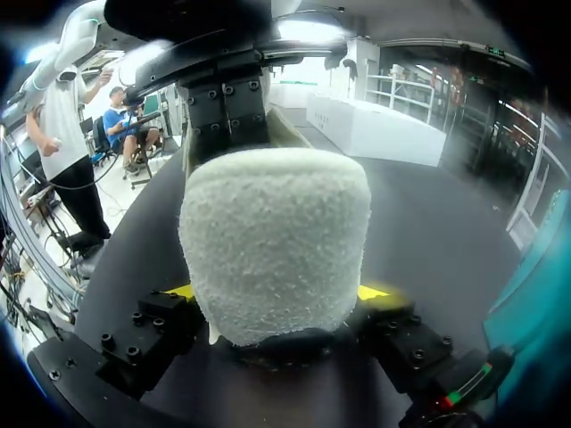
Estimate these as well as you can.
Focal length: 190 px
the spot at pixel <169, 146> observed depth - 1.604 m
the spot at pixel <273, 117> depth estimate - 0.102 m
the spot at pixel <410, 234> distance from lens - 0.176 m
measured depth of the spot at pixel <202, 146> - 0.100 m
